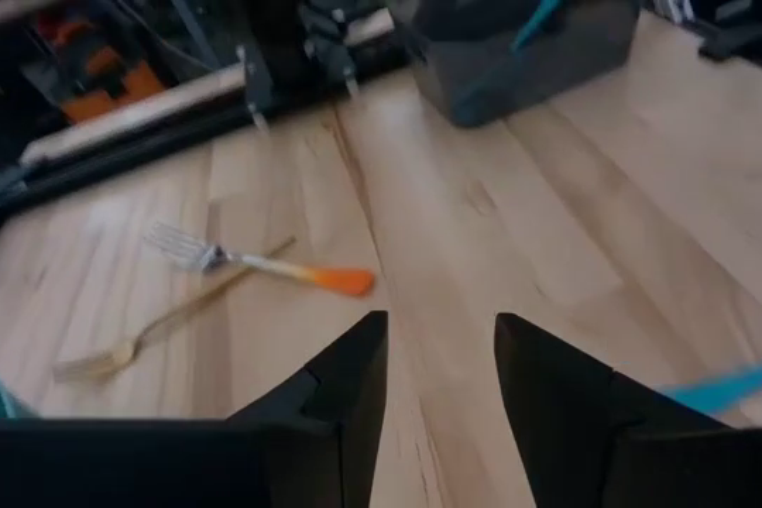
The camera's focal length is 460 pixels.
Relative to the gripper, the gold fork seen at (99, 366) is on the left.
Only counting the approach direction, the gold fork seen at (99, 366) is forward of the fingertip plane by 176 millimetres.
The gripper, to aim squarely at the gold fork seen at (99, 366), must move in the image down.
